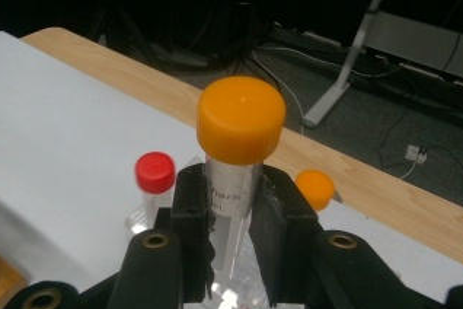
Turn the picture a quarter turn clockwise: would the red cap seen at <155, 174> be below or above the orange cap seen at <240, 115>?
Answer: above
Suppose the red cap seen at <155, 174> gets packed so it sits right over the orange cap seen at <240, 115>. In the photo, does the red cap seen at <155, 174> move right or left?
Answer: right
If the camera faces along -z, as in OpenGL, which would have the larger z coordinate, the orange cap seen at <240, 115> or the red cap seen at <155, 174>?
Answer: the orange cap
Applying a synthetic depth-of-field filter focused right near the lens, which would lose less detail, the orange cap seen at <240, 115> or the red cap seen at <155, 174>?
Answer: the orange cap
